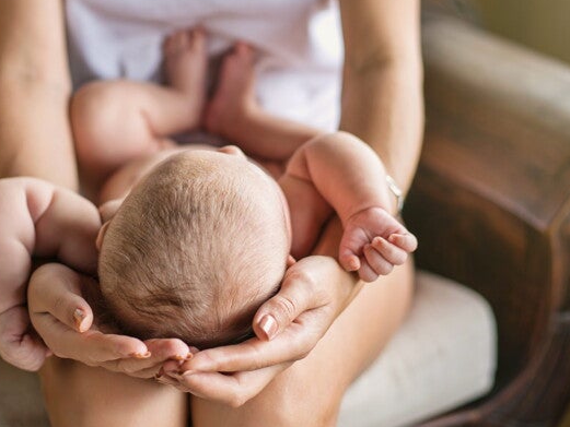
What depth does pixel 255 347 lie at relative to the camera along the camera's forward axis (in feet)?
2.50

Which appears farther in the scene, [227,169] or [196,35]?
[196,35]

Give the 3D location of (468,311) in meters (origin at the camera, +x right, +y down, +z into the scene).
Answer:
(0.22, 0.12, 1.16)

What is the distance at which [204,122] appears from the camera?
4.20 ft

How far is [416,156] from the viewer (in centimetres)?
108

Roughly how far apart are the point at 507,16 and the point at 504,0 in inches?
1.4

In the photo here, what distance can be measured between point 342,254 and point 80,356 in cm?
24

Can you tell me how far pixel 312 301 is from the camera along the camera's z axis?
813mm

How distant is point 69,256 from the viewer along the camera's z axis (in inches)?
35.6

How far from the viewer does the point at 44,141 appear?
1.07 meters

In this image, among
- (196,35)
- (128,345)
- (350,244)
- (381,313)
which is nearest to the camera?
(128,345)

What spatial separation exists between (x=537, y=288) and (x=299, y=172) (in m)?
0.36

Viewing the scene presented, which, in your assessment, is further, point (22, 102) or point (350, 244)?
point (22, 102)

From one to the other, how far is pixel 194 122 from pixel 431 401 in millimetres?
461

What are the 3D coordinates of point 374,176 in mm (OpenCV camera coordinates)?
(83, -34, 901)

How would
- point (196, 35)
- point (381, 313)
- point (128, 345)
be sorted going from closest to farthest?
point (128, 345) → point (381, 313) → point (196, 35)

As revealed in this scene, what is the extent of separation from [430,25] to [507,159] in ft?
1.14

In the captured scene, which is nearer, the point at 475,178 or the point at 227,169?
the point at 227,169

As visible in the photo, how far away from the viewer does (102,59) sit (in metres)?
1.25

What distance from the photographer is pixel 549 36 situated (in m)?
2.04

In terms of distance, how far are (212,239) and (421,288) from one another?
1.63ft

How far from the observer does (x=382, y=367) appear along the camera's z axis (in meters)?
1.08

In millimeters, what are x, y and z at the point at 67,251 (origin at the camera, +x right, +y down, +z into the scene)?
(-205, 36, 904)
